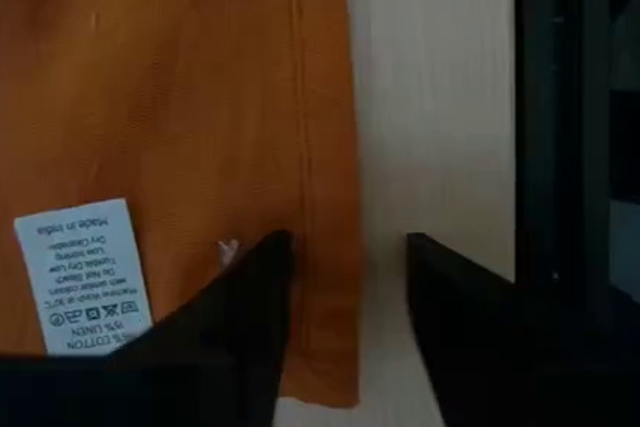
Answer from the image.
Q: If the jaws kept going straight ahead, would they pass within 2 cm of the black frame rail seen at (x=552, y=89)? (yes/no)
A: No.
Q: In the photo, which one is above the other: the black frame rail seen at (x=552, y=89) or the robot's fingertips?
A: In the photo, the black frame rail seen at (x=552, y=89) is above the robot's fingertips.
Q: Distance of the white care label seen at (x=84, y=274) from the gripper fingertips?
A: Distance is 2 in.
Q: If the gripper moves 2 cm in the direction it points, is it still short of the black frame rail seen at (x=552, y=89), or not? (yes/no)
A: No.
